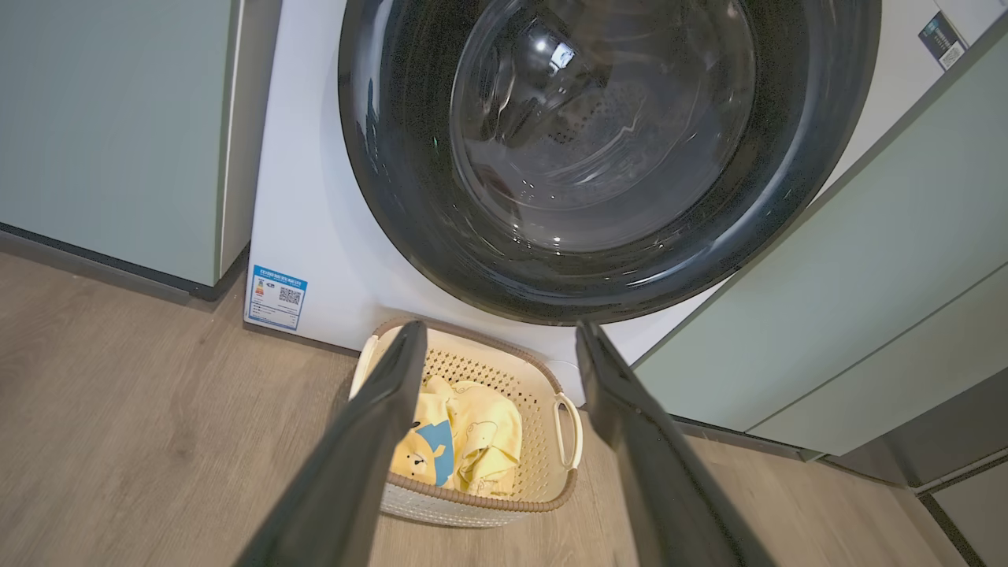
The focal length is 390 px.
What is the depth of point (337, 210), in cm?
44.4
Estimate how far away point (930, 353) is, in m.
0.713
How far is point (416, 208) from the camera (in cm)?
41.7
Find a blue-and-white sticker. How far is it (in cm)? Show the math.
Location: (276, 296)
Opposite edges: (249, 292), (302, 305)
Size in pixels = sqrt((302 - 249)^2 + (305 - 292)^2) = 55 px
Real size ≈ 7.2 cm
Depth = focal length * real size / size in pixels = 390 * 7.2 / 55 = 51.1 cm
